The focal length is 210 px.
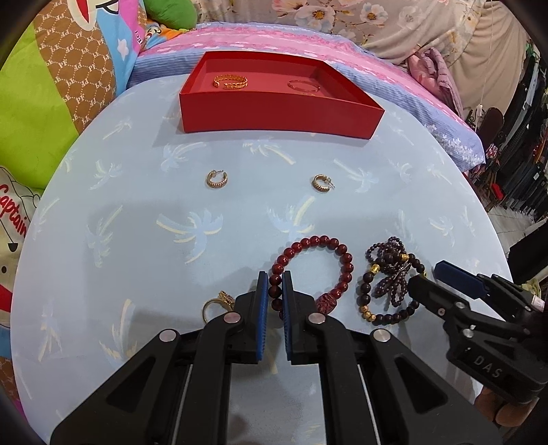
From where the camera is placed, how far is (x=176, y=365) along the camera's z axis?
56 millimetres

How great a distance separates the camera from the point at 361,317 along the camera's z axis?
12.6 centimetres

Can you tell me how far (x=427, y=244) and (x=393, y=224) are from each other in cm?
4.7

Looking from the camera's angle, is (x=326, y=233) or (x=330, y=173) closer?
(x=326, y=233)

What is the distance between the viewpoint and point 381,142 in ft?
0.840

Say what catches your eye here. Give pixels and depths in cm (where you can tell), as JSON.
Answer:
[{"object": "red box", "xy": [277, 113], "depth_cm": 20.4}, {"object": "round table", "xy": [137, 239], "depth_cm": 13.2}, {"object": "gold cuff", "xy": [230, 81], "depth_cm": 30.3}, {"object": "thin bangle", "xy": [303, 85]}, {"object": "gold ring", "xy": [215, 303]}, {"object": "red bead bracelet", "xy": [328, 249]}]

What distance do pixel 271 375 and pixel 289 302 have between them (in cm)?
5.6

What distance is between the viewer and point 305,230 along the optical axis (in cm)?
15.8

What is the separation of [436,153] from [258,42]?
0.547m

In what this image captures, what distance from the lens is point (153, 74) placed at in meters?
0.335

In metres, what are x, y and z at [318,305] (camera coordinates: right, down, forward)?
(0.028, 0.052, 0.123)

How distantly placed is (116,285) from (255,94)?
0.204 m

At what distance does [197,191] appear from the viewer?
0.535ft

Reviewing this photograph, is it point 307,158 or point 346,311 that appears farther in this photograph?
point 307,158

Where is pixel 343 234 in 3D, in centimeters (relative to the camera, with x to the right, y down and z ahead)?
(5.5, 1.0, 16.1)

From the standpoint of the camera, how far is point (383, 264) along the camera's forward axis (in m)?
0.144

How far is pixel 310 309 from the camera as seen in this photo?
0.087 metres

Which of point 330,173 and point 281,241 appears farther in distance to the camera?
point 330,173
